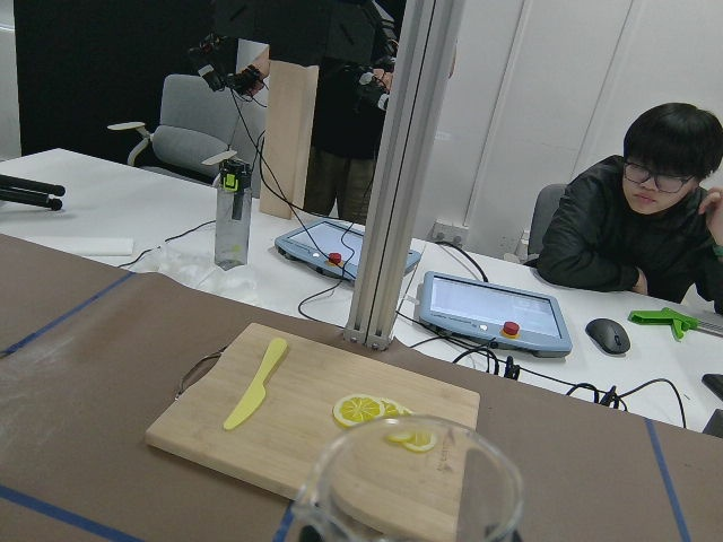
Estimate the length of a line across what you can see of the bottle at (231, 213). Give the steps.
True size ≈ 6.7 cm
Opposite edges: (216, 213), (250, 215)
Size in the image = √((250 - 216)² + (215 - 213)²) = 34 px
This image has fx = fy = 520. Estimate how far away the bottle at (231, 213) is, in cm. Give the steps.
Distance = focal length · true size / size in the image = 520 · 6.7 / 34 = 102.5 cm
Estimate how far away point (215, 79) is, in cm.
137.8
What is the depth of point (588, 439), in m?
0.661
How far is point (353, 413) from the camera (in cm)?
60.2
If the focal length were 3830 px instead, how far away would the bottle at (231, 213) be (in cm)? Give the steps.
Distance = focal length · true size / size in the image = 3830 · 6.7 / 34 = 754.7 cm
